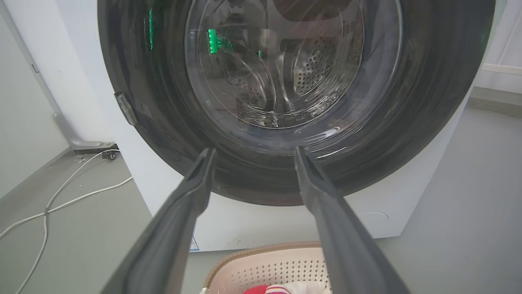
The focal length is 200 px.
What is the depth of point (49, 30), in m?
0.73
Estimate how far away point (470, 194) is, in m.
0.64
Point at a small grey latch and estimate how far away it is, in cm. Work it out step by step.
Location: (125, 108)
Opposite edges: (118, 93), (134, 125)
Apparent size = sqrt((134 - 118)^2 + (125 - 93)^2) = 36 px
Actual size: about 4.7 cm
Distance = focal length * actual size / apparent size = 200 * 4.7 / 36 = 26.1 cm
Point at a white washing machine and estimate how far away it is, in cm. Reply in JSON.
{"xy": [261, 228], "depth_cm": 46.7}
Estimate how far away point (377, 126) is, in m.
0.32
